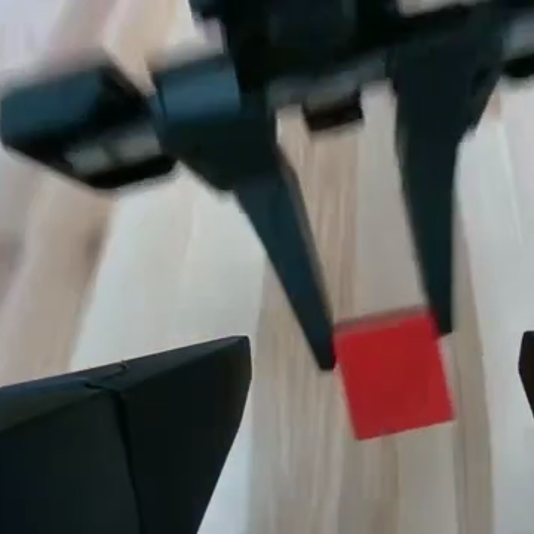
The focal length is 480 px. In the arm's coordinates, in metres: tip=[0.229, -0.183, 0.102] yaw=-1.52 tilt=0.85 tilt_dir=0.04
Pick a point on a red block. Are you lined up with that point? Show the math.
Red block: pixel (387, 353)
Spot straight below the gripper: (374, 388)
Error right in the picture ≈ 0.003 m
Error up in the picture ≈ 0.009 m
Picture right, in the arm's axes = (cos(yaw), sin(yaw)) = (cos(-1.52), sin(-1.52)) = (0.051, -0.999)
Picture up, in the arm's axes = (-sin(yaw), cos(yaw)) = (0.999, 0.051)
Move = error right · picture right + error up · picture up = 0.003 · (0.051, -0.999) + 0.009 · (0.999, 0.051) = (0.009, -0.003) m
Goal = tip + move = (0.229, -0.183) + (0.009, -0.003) = (0.238, -0.186) m
Distance to move = √(0.009² + (-0.003)²) = 0.009 m
Lined up (within 0.02 m)? 0.009 < 0.02, so yes
